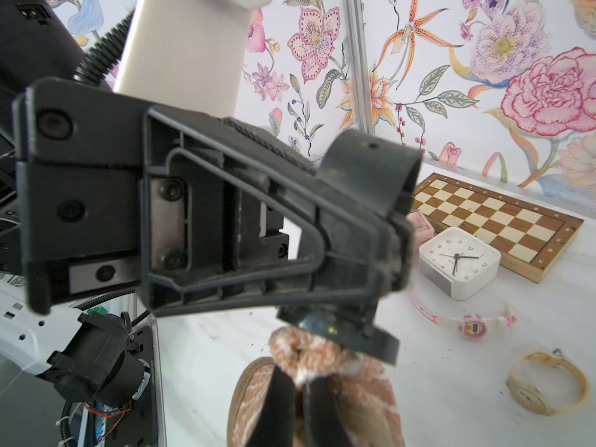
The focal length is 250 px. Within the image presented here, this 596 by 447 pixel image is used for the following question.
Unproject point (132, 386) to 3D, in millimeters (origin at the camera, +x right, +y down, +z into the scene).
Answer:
(-244, 223, 374)

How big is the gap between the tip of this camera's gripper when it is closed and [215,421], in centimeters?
34.4

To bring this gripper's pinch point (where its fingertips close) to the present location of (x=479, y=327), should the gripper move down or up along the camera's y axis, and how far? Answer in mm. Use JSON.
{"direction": "down", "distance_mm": 77}

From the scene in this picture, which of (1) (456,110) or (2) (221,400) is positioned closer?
(2) (221,400)

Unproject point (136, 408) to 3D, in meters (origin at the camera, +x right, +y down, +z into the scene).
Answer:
(-0.242, 0.258, 0.382)

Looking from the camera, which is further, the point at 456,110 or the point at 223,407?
the point at 456,110

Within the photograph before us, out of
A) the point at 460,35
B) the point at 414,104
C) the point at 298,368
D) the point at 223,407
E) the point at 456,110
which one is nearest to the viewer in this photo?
the point at 298,368

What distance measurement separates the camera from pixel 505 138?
20.13 inches

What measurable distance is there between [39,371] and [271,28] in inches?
27.73

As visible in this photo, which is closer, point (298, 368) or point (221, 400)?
point (298, 368)

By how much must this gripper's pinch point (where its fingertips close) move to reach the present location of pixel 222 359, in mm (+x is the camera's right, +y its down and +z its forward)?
(-124, 157, 316)

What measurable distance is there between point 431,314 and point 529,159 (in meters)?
0.38

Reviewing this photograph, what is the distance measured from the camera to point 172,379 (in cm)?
41.1

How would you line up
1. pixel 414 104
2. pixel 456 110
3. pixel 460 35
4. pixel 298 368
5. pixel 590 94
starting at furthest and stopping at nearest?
1. pixel 414 104
2. pixel 456 110
3. pixel 460 35
4. pixel 590 94
5. pixel 298 368

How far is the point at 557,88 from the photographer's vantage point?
0.41m

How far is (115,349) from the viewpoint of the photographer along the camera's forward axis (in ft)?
1.11

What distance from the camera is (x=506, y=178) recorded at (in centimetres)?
54.3

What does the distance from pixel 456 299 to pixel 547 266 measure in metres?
0.12

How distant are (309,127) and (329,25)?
244mm

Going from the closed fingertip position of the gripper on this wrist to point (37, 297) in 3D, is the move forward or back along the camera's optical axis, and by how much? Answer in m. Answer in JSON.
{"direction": "back", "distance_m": 0.027}

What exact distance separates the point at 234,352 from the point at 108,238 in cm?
39.3

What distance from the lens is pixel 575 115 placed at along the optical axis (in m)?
0.41

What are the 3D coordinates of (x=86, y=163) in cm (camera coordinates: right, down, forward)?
(-5.4, -1.4, 6.3)

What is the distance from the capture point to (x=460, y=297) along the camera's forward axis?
37.1cm

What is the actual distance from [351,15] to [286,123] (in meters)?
0.31

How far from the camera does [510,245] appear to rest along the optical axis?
0.38m

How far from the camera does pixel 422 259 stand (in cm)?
40.5
